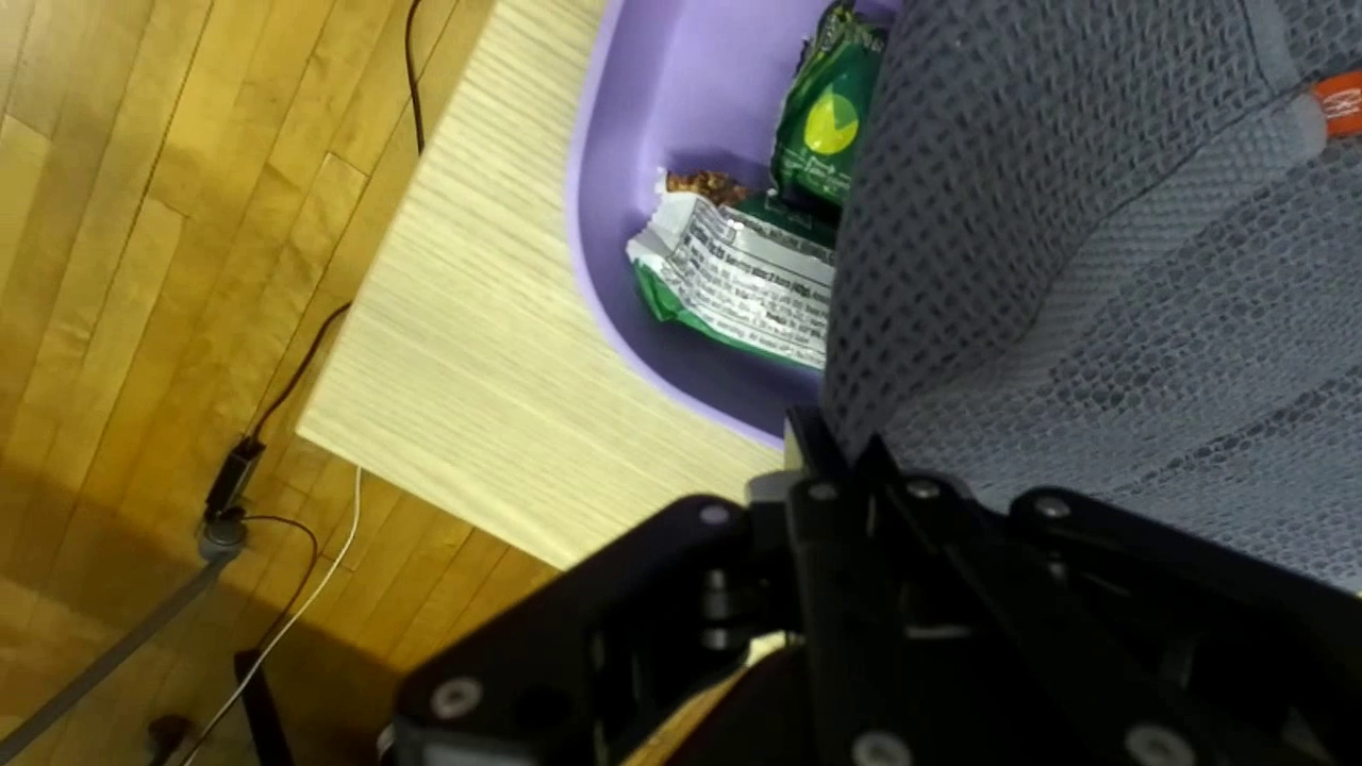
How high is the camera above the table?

Approximately 8.9 inches.

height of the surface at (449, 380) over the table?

Approximately 0.0 inches.

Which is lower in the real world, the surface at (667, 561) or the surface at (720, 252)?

The surface at (720, 252).

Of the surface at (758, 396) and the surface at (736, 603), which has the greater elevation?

The surface at (736, 603).

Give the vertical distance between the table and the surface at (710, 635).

Approximately 5.4 inches.

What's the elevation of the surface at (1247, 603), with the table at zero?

Approximately 5.8 inches.

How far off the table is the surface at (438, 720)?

Approximately 6.7 inches.

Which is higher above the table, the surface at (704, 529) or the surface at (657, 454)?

The surface at (704, 529).

